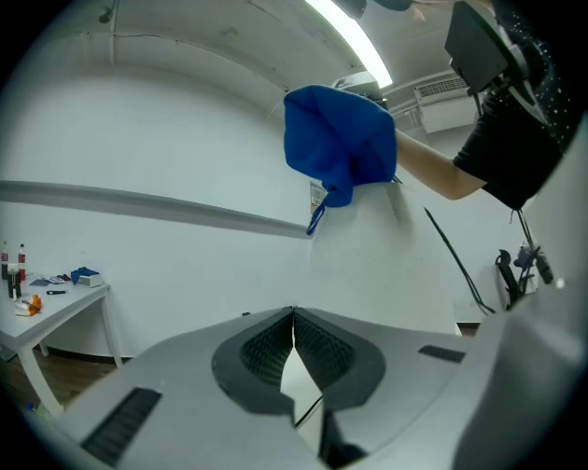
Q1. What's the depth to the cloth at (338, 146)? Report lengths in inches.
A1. 4 inches

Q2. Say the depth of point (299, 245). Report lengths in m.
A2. 2.03 metres

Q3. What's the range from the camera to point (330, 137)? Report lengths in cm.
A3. 10 centimetres

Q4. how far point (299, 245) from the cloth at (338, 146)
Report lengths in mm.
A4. 1932 millimetres

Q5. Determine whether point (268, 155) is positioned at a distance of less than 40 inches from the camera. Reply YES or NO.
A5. NO

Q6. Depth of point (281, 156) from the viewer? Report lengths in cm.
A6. 181 centimetres

